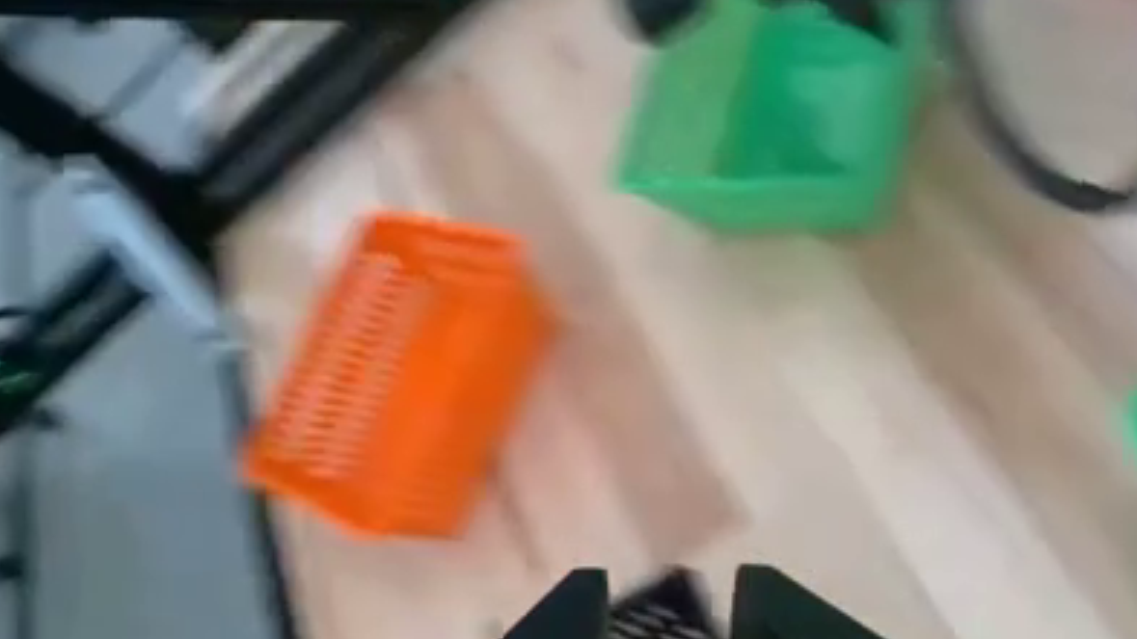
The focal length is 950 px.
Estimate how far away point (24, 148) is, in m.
0.58
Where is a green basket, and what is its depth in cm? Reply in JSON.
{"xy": [776, 91], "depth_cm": 45.0}
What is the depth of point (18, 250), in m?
2.65
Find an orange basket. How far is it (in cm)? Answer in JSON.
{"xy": [420, 345], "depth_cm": 51.5}
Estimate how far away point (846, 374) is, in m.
0.38
